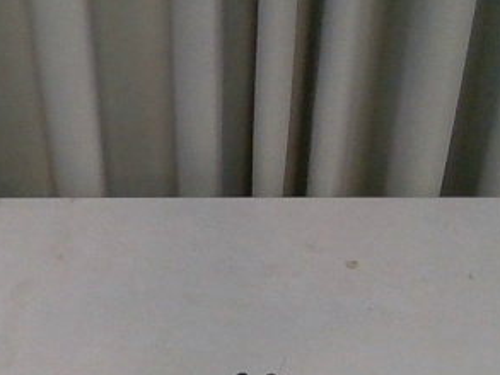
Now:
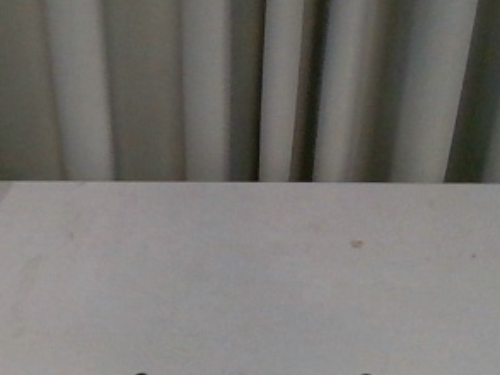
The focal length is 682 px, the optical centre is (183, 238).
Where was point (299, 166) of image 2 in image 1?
[293, 180]
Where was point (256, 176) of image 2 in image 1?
[249, 191]
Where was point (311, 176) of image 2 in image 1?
[305, 191]
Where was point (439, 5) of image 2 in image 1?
[435, 17]
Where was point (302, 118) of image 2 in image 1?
[296, 130]
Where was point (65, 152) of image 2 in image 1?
[55, 166]
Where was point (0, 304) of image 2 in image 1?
out of view
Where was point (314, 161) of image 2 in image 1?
[308, 174]
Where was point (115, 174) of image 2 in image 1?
[105, 190]
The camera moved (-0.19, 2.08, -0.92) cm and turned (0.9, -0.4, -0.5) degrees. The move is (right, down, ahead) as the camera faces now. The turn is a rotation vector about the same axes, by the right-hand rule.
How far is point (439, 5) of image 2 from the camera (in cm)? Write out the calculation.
Same point in image 1: (435, 17)
Lens distortion: small
With the camera's turn undone = (435, 17) rotated by (-0.9, 0.4, 0.5) degrees = (441, 30)
Shift in y = 30 - 5 = 25 px
Pixels from centre = 30 - 238 = -208 px
Depth = (focal length * move down - pixels from centre * move ahead) / shift = (682 * 2.08 - (-208) * (-0.92)) / 25 = (1418.56 - 191.36) / 25 = 1227.2 / 25 = 49.1 cm
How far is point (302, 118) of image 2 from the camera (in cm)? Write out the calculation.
Same point in image 1: (296, 130)
Lens distortion: small
With the camera's turn undone = (296, 130) rotated by (-0.9, 0.4, 0.5) degrees = (302, 142)
Shift in y = 142 - 118 = 24 px
Pixels from centre = 142 - 238 = -96 px
Depth = (focal length * move down - pixels from centre * move ahead) / shift = (682 * 2.08 - (-96) * (-0.92)) / 24 = (1418.56 - 88.32) / 24 = 1330.24 / 24 = 55.4 cm
